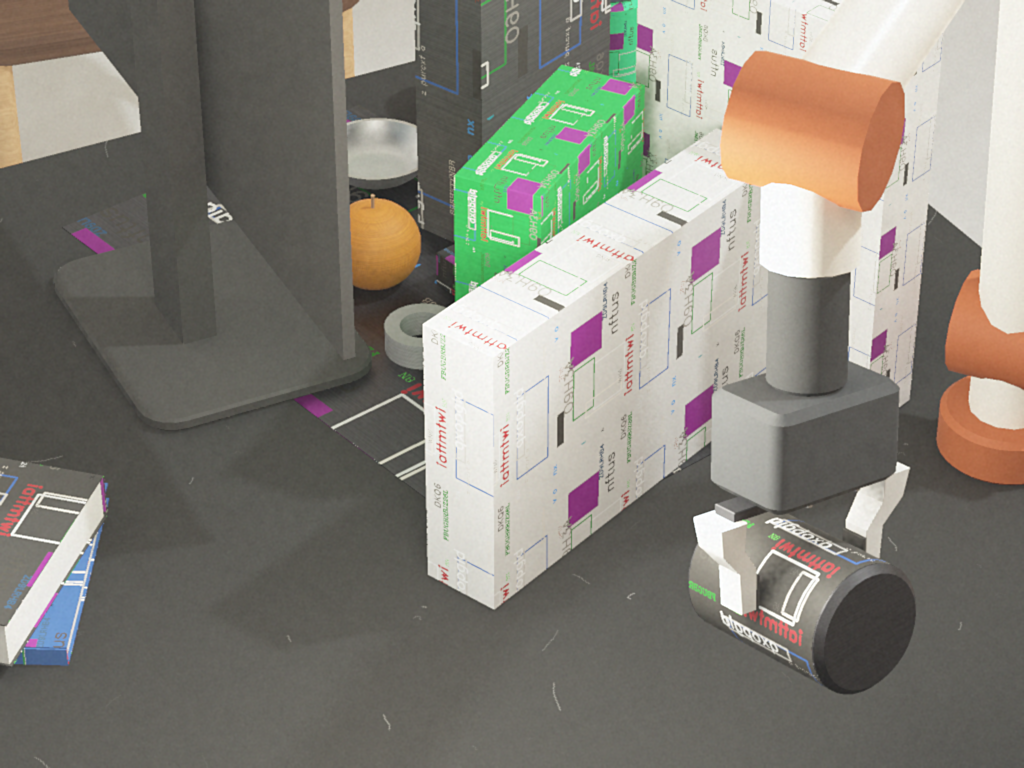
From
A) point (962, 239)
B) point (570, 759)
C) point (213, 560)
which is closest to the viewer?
point (570, 759)

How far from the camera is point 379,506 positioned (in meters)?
1.955

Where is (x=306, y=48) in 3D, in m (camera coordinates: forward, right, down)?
(1.774, -0.121, -0.198)

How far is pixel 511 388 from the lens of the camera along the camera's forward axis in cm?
178.6

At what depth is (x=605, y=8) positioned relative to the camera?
7.226 feet

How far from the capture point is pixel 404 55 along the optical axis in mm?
4111

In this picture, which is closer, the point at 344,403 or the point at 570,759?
the point at 570,759

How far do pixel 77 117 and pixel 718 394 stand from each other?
2.519m

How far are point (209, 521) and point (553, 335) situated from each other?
287 mm

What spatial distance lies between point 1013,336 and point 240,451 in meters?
0.514

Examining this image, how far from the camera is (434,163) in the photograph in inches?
85.98

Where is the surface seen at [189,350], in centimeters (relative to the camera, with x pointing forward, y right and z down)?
(208.1, -22.3, -2.3)

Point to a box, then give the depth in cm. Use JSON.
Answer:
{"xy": [588, 371], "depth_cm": 185.0}

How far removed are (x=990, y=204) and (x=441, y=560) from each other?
40.8 cm

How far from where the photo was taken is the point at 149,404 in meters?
2.029

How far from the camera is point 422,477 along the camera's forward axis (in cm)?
198.0

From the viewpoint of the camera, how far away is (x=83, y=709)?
1.795m

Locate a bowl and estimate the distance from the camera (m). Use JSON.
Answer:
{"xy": [381, 153], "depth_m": 2.307}

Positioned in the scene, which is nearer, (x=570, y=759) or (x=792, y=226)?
(x=792, y=226)
